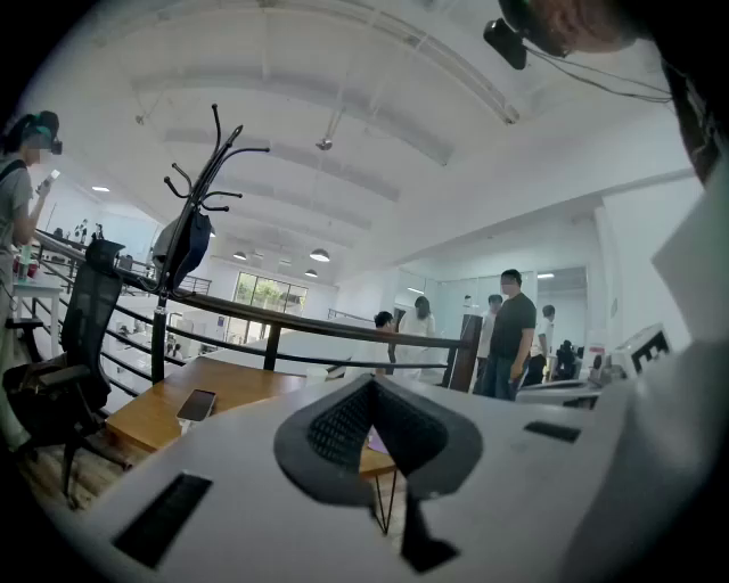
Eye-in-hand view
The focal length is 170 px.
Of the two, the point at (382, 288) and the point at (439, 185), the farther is the point at (382, 288).
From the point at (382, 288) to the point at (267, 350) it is 3.14 m.
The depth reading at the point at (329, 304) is 5.73 m.
